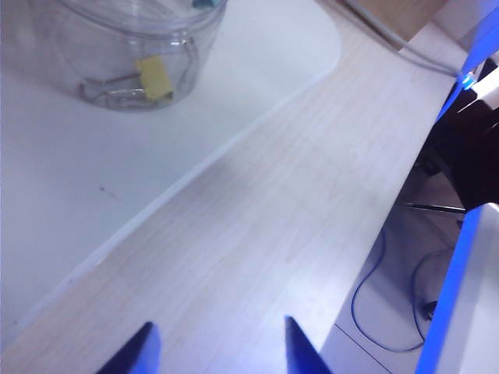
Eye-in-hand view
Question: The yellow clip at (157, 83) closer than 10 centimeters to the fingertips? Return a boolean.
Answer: False

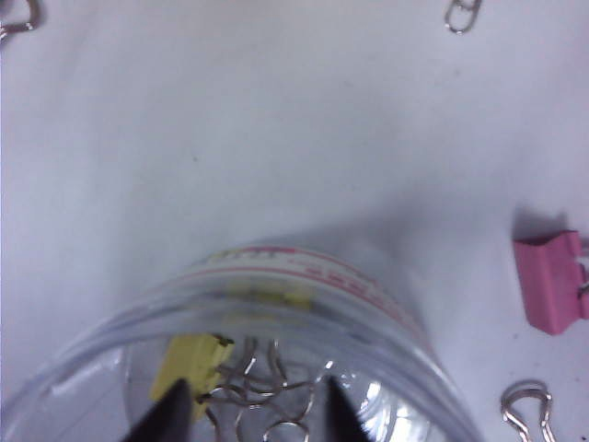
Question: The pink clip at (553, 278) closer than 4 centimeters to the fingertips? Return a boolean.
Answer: False

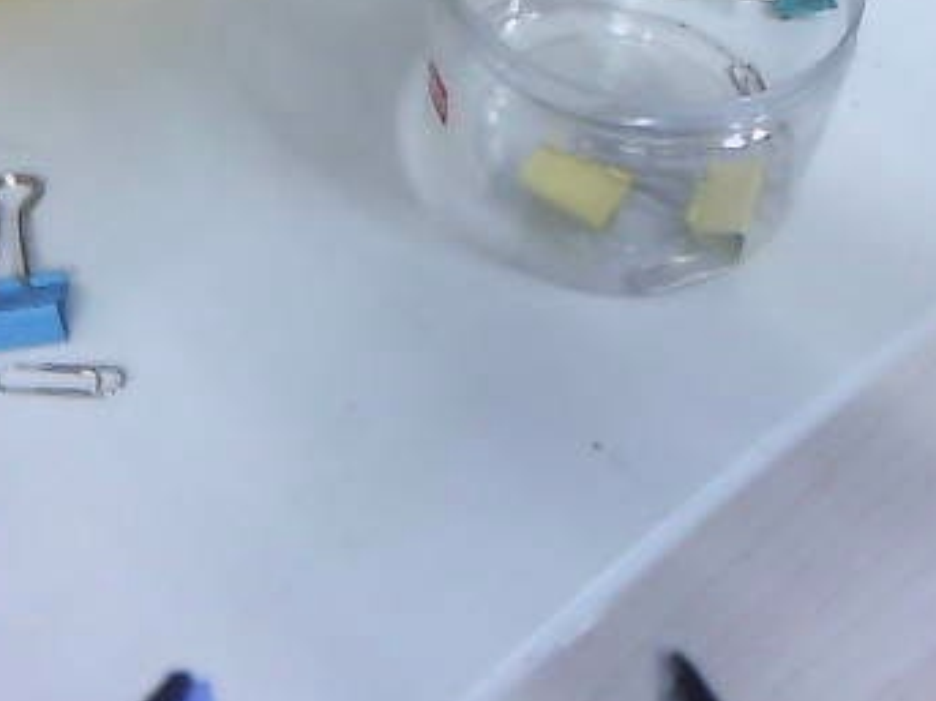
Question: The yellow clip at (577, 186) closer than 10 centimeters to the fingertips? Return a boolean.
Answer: False

